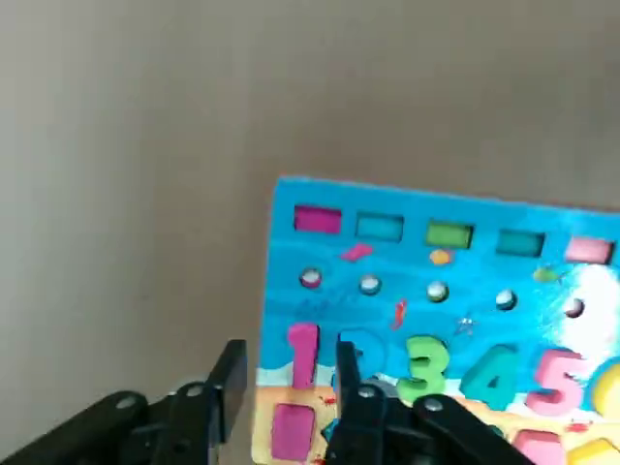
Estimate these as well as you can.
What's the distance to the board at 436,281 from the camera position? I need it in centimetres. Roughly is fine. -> 19 centimetres.
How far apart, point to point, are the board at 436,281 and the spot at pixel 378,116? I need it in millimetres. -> 89 millimetres.
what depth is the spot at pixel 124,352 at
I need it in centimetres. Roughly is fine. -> 23 centimetres.
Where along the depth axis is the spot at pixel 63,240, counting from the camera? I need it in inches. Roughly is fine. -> 8 inches.
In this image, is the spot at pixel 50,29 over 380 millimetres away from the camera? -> No.
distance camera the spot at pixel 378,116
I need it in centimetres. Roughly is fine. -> 19 centimetres.
